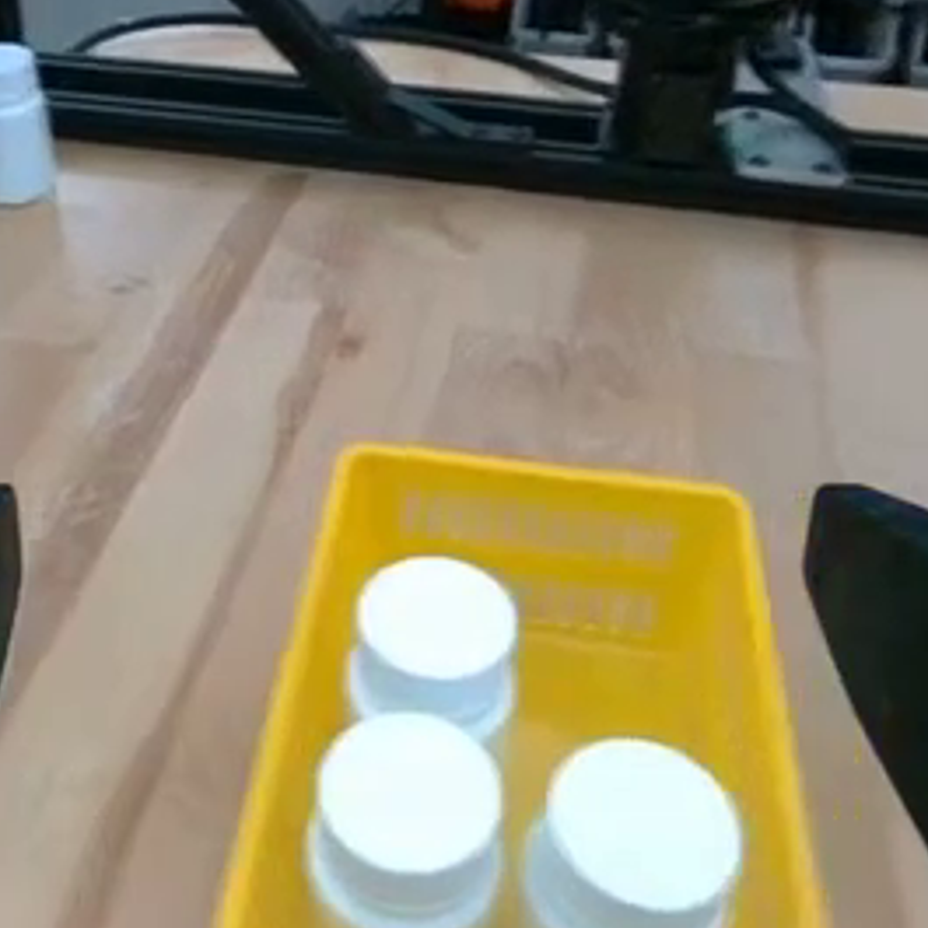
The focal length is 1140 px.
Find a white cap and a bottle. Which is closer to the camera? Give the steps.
White cap: pixel (439, 614), depth: about 25.4 cm
Bottle: pixel (632, 856), depth: about 20.7 cm
Compare the depths: 20.7 < 25.4
Closer to the camera: bottle
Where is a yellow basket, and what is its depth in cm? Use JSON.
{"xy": [625, 555], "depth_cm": 31.8}
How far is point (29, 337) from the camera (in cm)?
47.1
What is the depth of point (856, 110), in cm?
63.9
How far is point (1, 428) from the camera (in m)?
0.42
